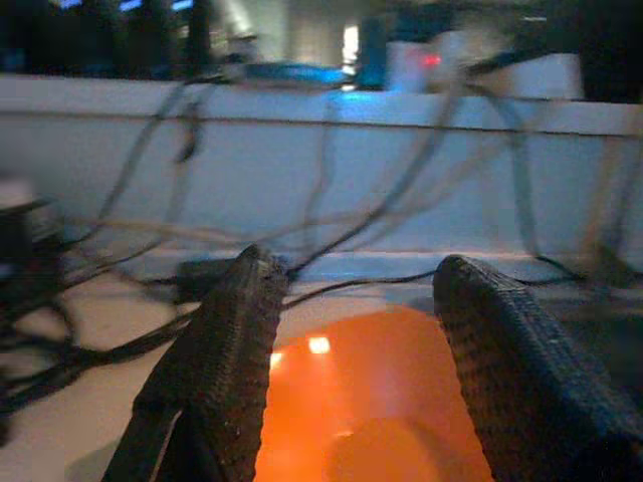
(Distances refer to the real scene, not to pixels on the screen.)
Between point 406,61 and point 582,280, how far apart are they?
36.6cm

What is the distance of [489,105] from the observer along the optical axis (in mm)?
465

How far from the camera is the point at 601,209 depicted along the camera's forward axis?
1.805ft

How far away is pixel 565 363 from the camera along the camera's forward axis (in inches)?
2.39

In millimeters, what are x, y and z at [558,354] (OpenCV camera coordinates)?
(36, 17, 62)

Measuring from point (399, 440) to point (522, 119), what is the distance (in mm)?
384

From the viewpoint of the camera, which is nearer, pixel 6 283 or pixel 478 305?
pixel 478 305

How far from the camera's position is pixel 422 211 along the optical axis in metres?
0.521

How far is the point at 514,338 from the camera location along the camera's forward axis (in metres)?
0.067

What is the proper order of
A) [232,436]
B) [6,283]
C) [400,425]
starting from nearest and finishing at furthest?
1. [232,436]
2. [400,425]
3. [6,283]

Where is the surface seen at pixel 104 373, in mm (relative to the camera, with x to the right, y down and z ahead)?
(-191, 113, 351)

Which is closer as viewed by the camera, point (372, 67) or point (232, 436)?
point (232, 436)

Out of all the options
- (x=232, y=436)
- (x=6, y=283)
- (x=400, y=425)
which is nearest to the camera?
(x=232, y=436)

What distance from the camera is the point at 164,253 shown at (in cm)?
51.4

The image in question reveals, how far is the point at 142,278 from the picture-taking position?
0.491 m

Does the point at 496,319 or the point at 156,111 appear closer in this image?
the point at 496,319

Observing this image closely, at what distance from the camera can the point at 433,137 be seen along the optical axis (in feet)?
1.577

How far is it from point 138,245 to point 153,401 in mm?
501

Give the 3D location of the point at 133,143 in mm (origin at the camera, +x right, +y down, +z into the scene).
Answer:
(-219, -115, 461)

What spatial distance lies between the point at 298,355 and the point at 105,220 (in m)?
0.321

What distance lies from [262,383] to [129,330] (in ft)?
1.251

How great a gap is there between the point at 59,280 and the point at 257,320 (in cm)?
49.4

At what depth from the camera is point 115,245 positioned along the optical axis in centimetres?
51.1
